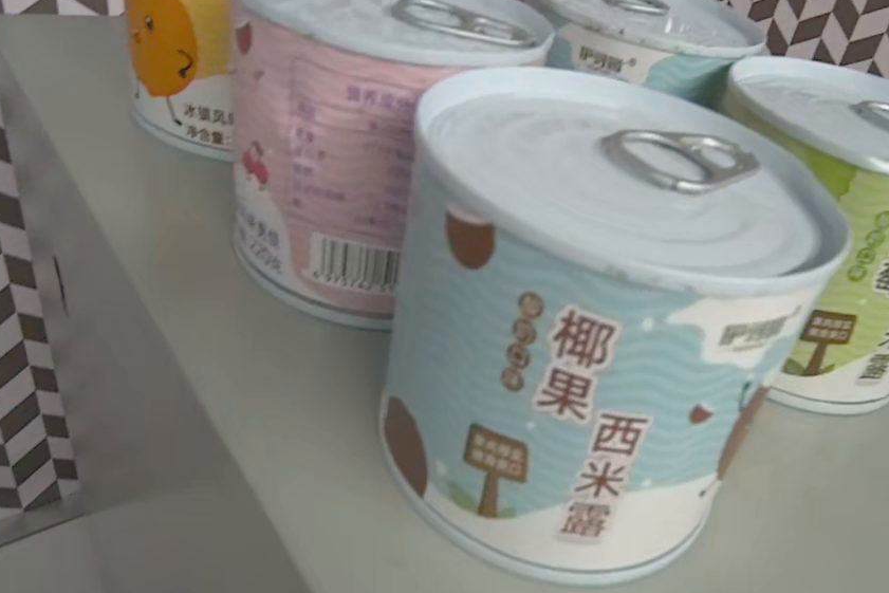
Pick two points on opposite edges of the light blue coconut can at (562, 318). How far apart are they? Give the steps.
True span ≈ 9.6 cm
Edges: (453, 540), (672, 96)
Span in pixels = √((672 - 453)² + (540 - 96)²) = 495 px
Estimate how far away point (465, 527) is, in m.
0.13
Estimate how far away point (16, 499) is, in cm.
51.4
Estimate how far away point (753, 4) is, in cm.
66.6
